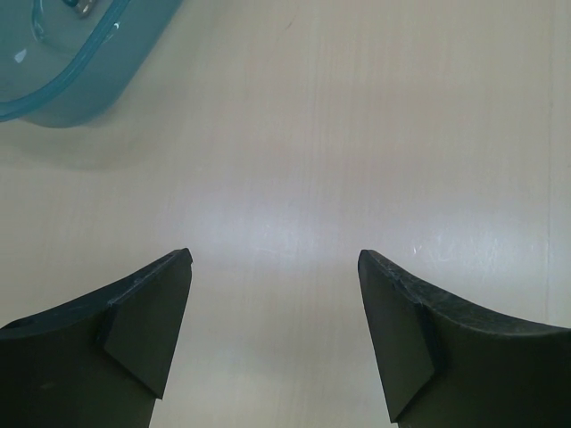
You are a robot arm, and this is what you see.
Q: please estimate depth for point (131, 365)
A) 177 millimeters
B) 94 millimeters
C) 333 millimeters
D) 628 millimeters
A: B
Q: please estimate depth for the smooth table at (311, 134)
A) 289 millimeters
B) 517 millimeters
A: A
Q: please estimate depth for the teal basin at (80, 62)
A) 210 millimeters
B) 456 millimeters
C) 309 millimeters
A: A
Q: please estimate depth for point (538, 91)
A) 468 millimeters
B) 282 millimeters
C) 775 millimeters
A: B
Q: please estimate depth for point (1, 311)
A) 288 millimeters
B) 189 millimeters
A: A
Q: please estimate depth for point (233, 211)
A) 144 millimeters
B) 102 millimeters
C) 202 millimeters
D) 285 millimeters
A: D
